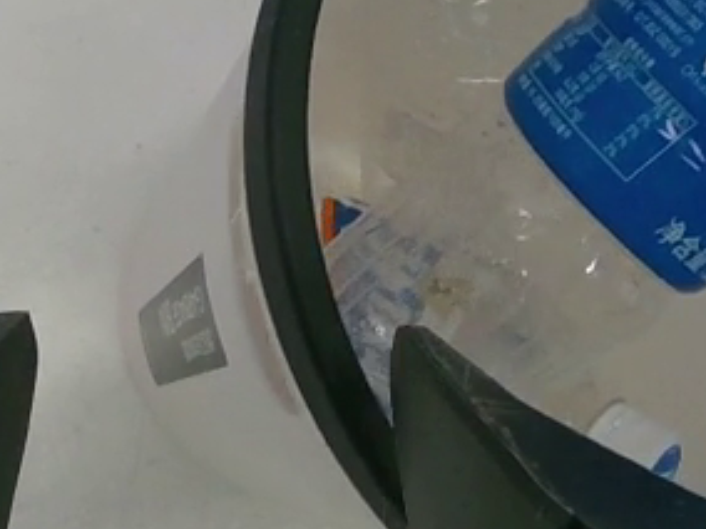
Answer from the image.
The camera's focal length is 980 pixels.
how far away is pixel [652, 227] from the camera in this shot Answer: The depth is 206 millimeters.
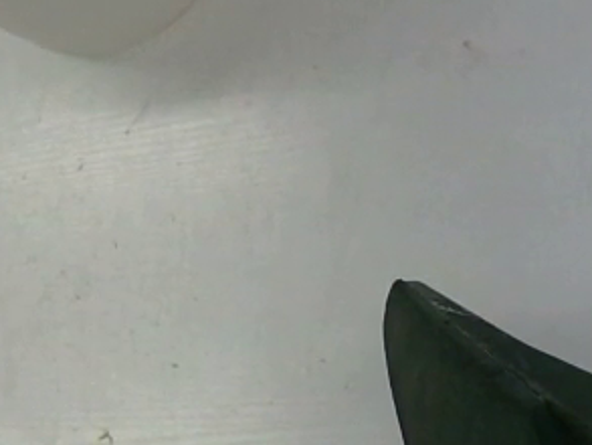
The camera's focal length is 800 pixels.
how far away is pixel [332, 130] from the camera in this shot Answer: The depth is 473 millimeters.
